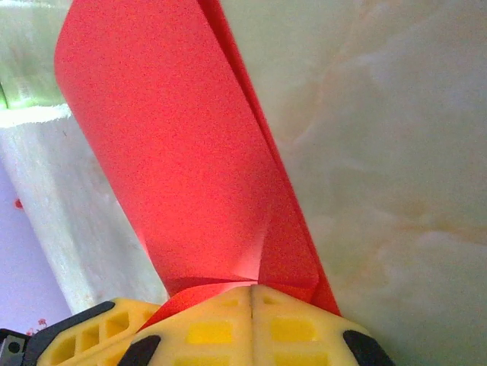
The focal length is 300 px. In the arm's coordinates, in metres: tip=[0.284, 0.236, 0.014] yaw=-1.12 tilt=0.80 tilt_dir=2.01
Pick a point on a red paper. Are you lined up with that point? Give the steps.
Red paper: pixel (154, 81)
Where the gripper would land, going straight down: (256, 295)
Gap right in the picture ≈ -0.035 m
Gap up in the picture ≈ 0.064 m
Picture right, in the arm's axes = (cos(yaw), sin(yaw)) = (cos(-1.12), sin(-1.12)) = (0.436, -0.900)
Picture up, in the arm's axes = (-sin(yaw), cos(yaw)) = (0.900, 0.436)
Move = gap right * picture right + gap up * picture up = -0.035 * (0.436, -0.900) + 0.064 * (0.900, 0.436) = (0.042, 0.059) m
Goal = tip + move = (0.284, 0.236) + (0.042, 0.059) = (0.326, 0.295) m
Distance to move = sqrt(0.042^2 + 0.059^2) = 0.072 m
Lined up (within 0.02 m)? 0.072 >= 0.02, so no
